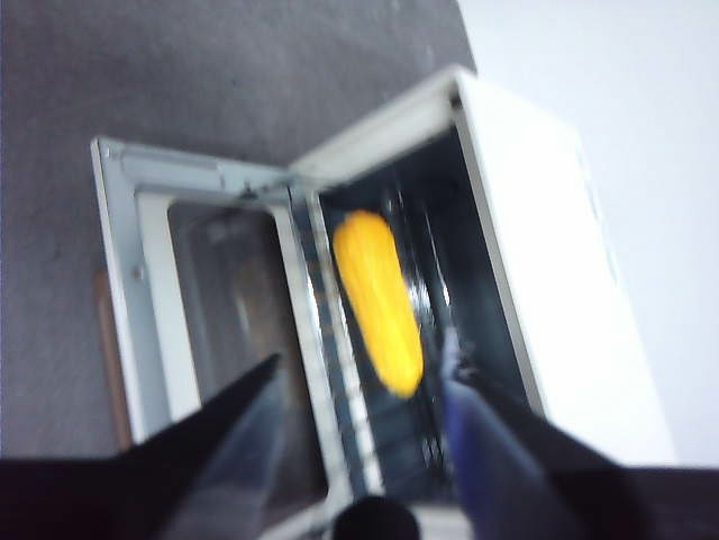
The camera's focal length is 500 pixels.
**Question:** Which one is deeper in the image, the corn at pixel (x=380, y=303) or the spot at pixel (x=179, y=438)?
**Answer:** The corn at pixel (x=380, y=303).

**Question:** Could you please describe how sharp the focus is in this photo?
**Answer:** Soft and somewhat blurry

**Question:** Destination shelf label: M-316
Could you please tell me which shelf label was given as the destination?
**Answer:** The destination shelf label is M-316.

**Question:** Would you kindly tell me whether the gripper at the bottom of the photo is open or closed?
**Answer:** The gripper is open, with a gap between its two fingers.

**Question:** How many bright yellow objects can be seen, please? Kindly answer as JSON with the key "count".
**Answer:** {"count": 1}

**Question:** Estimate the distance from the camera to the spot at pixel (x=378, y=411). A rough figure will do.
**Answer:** 393mm.

